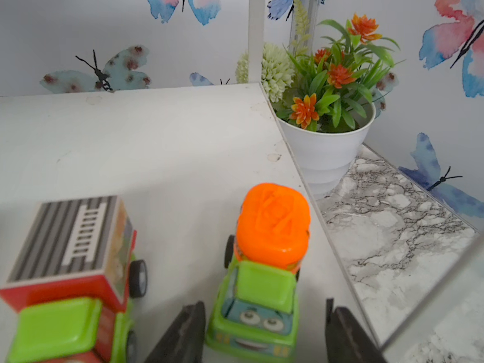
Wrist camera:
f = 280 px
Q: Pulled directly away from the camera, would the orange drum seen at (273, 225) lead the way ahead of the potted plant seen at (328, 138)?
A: no
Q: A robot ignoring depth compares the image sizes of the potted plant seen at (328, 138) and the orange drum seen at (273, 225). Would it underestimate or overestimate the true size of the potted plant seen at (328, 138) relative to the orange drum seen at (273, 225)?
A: underestimate
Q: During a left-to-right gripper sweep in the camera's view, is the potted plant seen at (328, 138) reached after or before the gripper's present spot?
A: after
